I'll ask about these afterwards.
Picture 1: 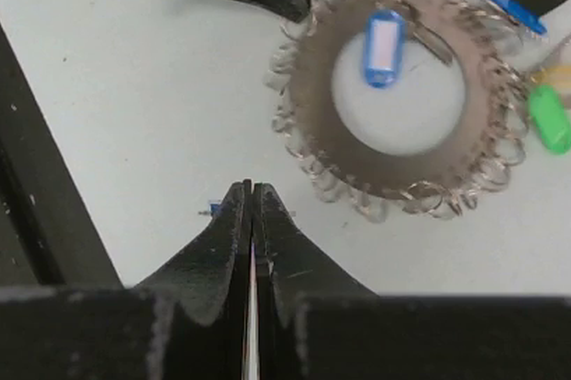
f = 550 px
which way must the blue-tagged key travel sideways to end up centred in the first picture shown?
left

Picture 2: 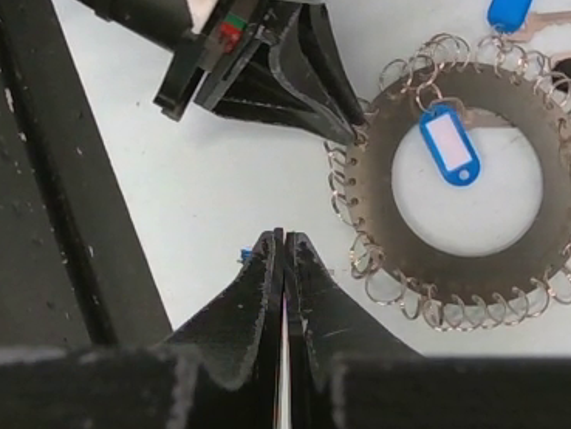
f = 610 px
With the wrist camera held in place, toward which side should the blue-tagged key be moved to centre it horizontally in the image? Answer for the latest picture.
left

